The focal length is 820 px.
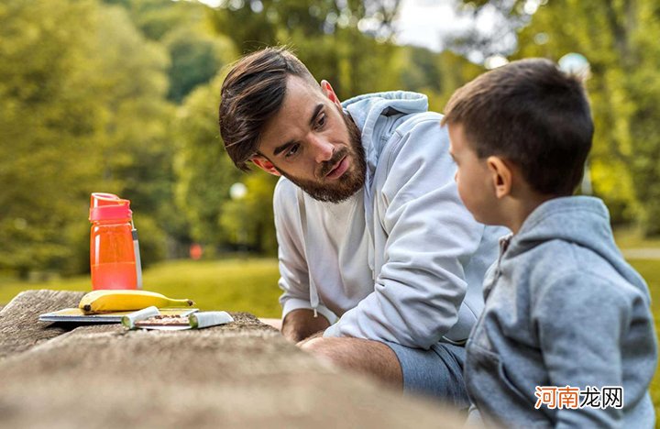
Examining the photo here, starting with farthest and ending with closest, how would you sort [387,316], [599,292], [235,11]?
[235,11] → [387,316] → [599,292]

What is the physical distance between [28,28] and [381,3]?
706 centimetres

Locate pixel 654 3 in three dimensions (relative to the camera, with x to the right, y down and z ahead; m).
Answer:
(6.49, -4.22, 16.31)

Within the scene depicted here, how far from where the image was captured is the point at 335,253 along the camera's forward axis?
289 cm

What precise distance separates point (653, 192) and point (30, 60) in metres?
12.8

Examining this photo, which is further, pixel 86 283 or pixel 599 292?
pixel 86 283

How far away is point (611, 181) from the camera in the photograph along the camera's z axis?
24.5 m

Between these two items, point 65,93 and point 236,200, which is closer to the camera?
point 65,93

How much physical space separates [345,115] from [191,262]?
107 feet

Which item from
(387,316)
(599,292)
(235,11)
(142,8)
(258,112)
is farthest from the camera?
(142,8)

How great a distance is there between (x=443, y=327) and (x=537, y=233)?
693 millimetres

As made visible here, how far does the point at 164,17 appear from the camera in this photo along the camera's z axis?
45219 millimetres

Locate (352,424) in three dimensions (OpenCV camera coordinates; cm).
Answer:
(2, 21, 82)

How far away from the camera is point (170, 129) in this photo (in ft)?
90.0

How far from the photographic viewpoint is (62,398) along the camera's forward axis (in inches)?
36.2

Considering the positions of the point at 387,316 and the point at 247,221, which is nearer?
the point at 387,316

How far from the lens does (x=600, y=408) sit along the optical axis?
4.52 ft

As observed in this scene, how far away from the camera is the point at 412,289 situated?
215 cm

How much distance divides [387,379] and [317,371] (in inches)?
43.1

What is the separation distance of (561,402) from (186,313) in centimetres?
100

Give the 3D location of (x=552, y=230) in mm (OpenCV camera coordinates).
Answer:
(424, 31, 1560)

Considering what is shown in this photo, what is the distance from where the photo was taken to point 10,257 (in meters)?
17.6

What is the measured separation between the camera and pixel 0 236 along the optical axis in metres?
17.1
